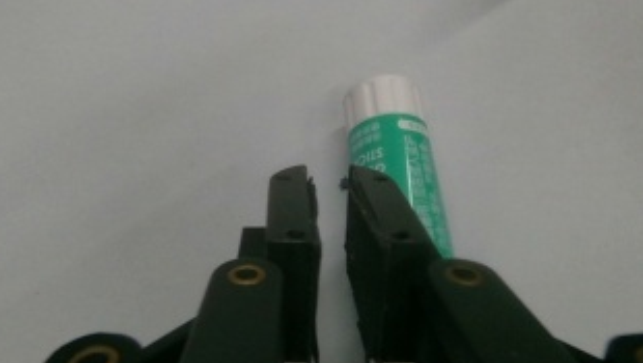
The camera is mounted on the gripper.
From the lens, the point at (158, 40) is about 6.7 in away.
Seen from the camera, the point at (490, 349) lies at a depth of 2.3 in.
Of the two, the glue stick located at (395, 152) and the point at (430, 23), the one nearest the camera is the glue stick located at (395, 152).
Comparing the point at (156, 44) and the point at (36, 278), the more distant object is the point at (156, 44).
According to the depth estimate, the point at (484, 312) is 2.6 in from the camera.
